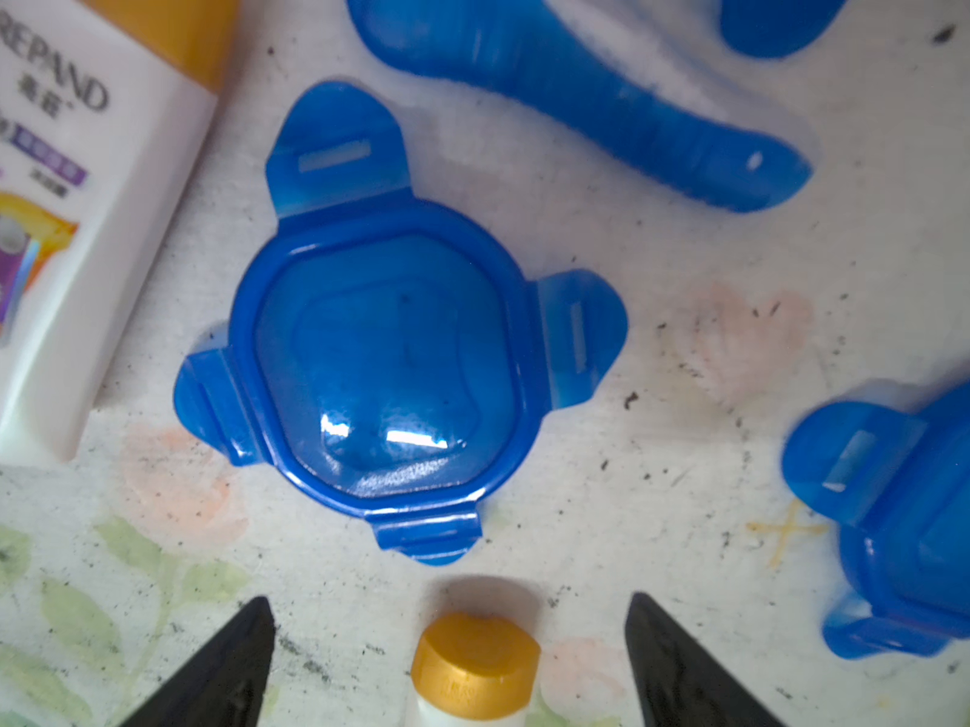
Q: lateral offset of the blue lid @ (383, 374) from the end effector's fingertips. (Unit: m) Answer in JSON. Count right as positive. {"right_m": -0.019}
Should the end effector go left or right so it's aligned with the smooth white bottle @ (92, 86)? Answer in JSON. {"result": "left"}
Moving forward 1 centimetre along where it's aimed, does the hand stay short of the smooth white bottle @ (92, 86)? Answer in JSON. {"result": true}
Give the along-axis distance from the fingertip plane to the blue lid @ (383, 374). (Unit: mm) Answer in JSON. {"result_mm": 39}
